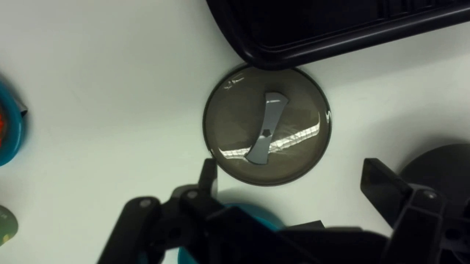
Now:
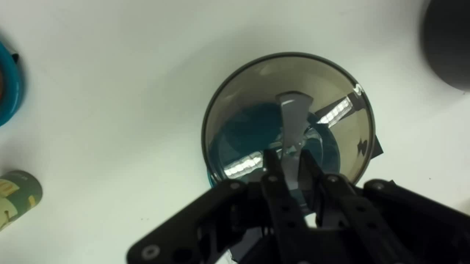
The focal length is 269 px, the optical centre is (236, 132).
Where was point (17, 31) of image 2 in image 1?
[31, 91]
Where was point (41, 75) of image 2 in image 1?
[44, 132]
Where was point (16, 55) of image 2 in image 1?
[25, 111]
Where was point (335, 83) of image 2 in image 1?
hidden
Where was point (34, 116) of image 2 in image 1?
[28, 164]
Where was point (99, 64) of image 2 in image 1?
[101, 137]
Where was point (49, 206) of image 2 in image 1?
[20, 242]
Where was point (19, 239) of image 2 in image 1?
out of view
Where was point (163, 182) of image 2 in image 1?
hidden
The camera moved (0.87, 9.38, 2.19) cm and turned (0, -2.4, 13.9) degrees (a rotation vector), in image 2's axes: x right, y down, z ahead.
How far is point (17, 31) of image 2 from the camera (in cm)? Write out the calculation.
Match in image 1: (31, 91)
Lens distortion: small
With the camera's turn undone = (31, 91) rotated by (0, 2.4, -13.9) degrees = (45, 140)
Shift in y = 140 - 31 = 109 px
Pixels from centre = 140 - 132 = 8 px
Depth = (focal length × move down - pixels from centre × move ahead) / shift = (269 × 9.38 - 8 × 2.19) / 109 = (2523.22 - 17.52) / 109 = 2505.7 / 109 = 23.0 cm
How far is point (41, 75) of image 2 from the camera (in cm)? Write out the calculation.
Match in image 1: (44, 132)
Lens distortion: small
With the camera's turn undone = (44, 132) rotated by (0, 2.4, -13.9) degrees = (66, 176)
Shift in y = 176 - 75 = 101 px
Pixels from centre = 176 - 132 = 44 px
Depth = (focal length × move down - pixels from centre × move ahead) / shift = (269 × 9.38 - 44 × 2.19) / 101 = (2523.22 - 96.36) / 101 = 2426.86 / 101 = 24.0 cm
